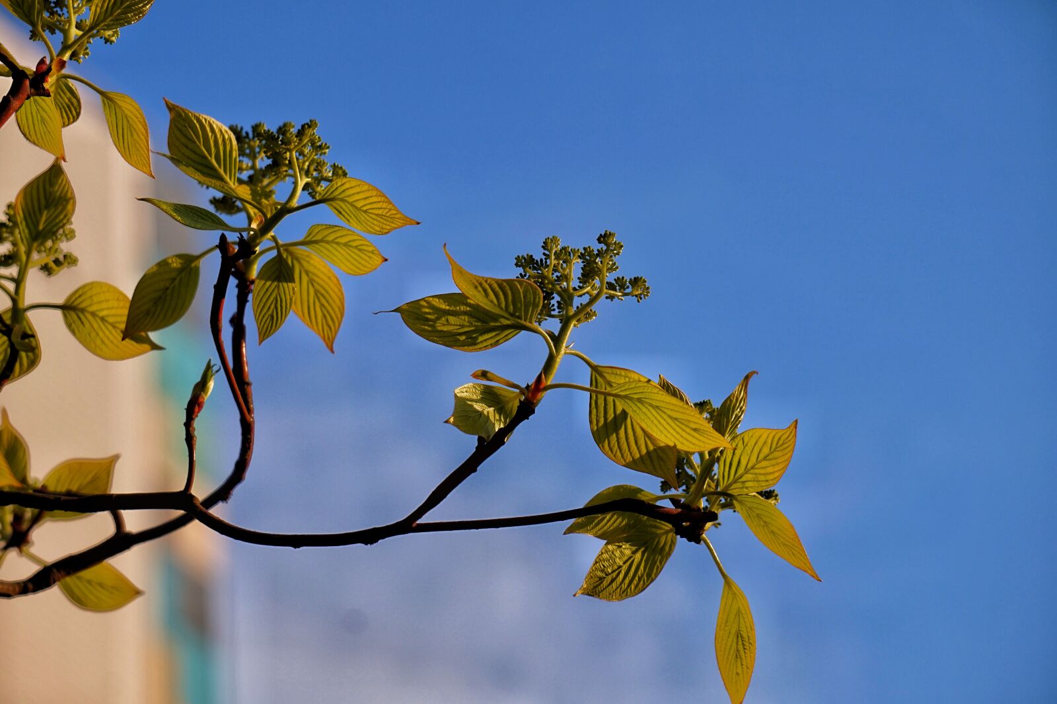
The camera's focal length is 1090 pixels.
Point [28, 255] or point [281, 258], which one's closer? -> point [281, 258]
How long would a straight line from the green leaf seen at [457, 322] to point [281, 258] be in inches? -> approximately 3 inches
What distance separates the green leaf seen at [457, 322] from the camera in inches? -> approximately 18 inches
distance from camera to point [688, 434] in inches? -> approximately 18 inches
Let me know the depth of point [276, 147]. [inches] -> approximately 18 inches
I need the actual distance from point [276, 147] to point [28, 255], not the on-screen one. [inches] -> approximately 6 inches
